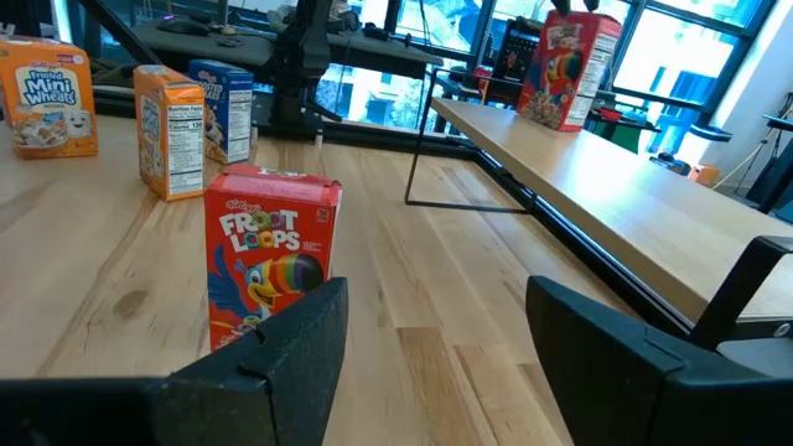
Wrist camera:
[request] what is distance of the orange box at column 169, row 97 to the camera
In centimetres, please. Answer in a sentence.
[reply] In this image, the depth of the orange box at column 169, row 97 is roughly 38 centimetres.
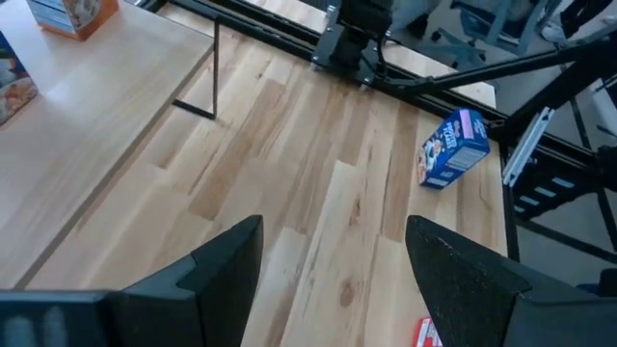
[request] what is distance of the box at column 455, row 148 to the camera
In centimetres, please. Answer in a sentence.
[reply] In this image, the depth of the box at column 455, row 148 is roughly 45 centimetres.
